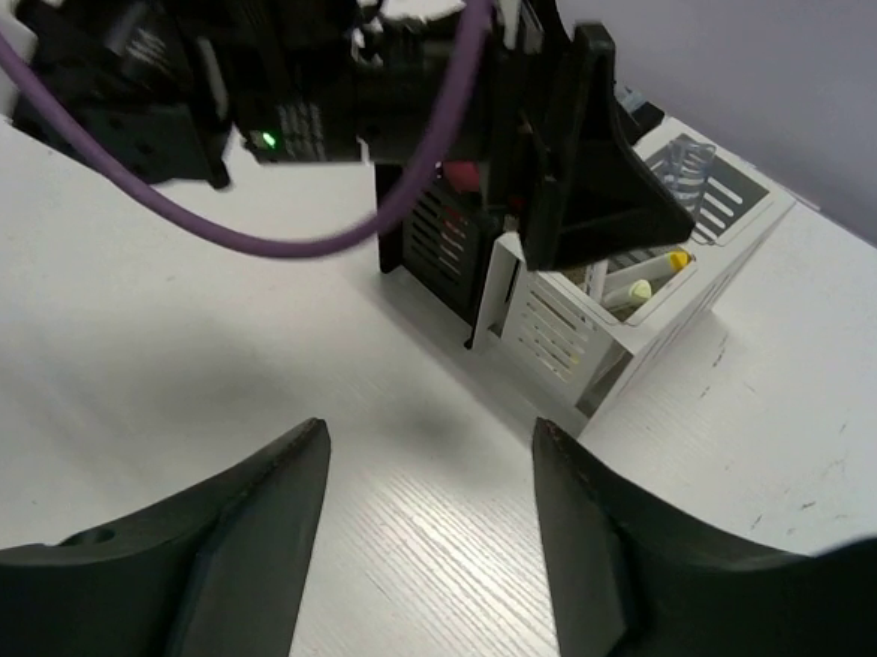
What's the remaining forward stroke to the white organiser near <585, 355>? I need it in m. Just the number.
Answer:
0.157
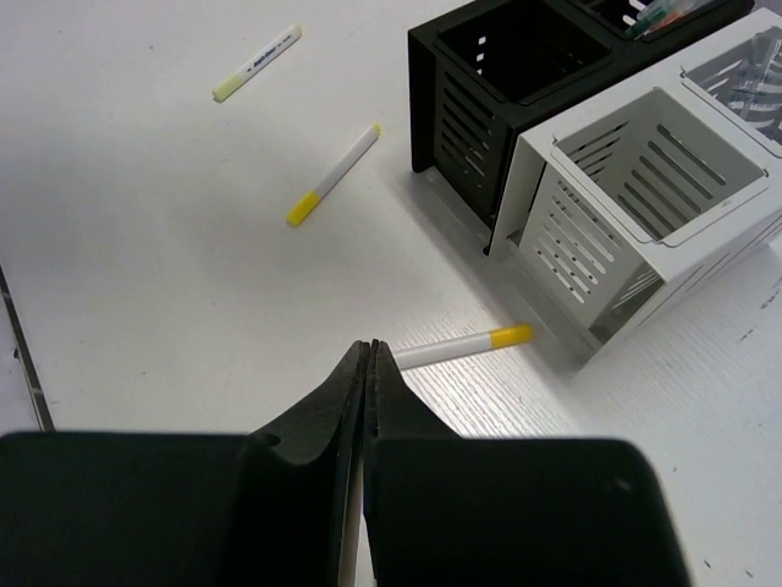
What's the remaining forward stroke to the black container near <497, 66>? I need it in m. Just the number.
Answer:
0.268
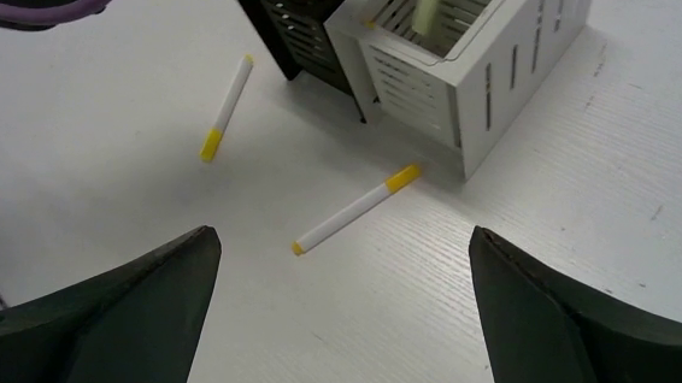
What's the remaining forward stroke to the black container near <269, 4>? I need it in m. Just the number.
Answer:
0.269
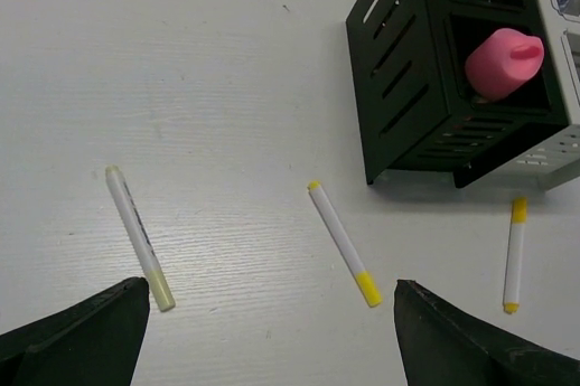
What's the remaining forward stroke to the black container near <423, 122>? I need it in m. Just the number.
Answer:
0.194
